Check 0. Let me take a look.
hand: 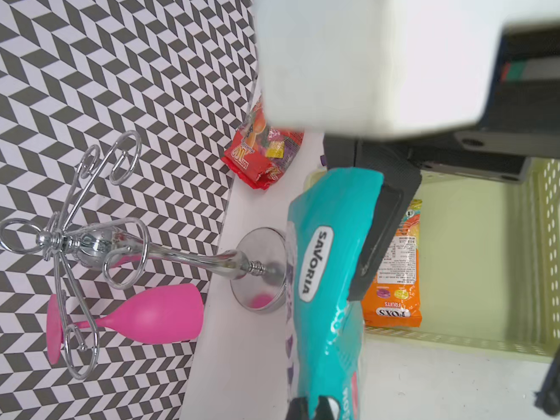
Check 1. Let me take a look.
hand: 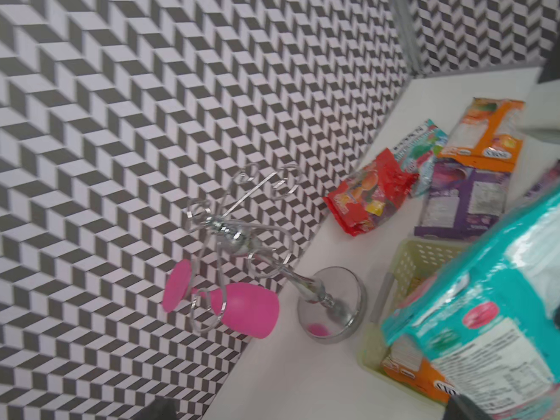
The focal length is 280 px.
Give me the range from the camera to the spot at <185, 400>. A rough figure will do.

57 cm

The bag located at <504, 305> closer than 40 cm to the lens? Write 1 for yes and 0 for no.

1

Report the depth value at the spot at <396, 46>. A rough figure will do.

78 cm

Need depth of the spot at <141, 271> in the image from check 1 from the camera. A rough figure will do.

48 cm

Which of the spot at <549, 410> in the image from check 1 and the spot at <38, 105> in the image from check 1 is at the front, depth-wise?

The spot at <549, 410> in the image from check 1

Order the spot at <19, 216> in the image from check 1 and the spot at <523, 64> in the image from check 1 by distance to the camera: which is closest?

The spot at <19, 216> in the image from check 1

